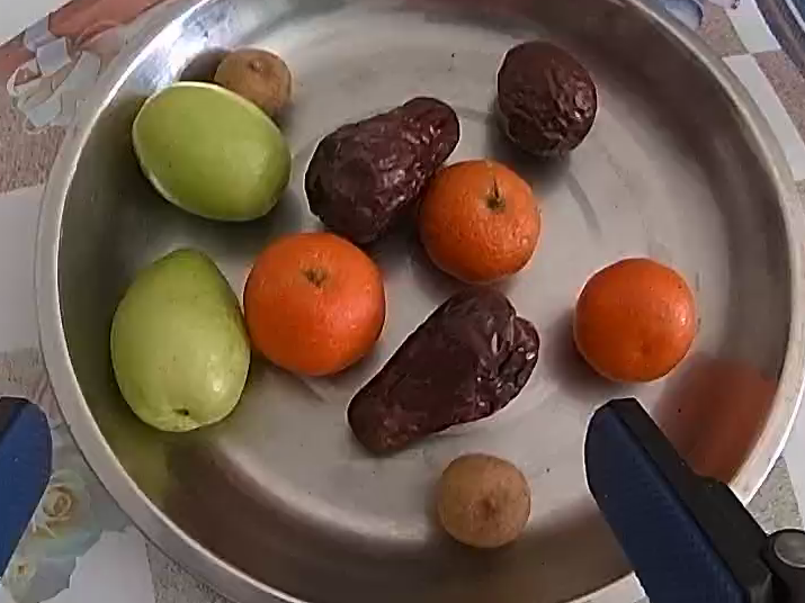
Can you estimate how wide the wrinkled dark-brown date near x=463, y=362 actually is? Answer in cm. I'd say 3 cm.
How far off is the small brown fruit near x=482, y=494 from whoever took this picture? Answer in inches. Maybe 6 in.
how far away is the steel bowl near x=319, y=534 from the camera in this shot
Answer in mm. The steel bowl near x=319, y=534 sits about 169 mm away.
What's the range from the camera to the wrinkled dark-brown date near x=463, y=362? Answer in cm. 17 cm.
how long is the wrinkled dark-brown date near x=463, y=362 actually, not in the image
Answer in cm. Looks like 5 cm.
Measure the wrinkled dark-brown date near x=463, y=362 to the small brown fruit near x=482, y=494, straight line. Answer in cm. I get 3 cm.
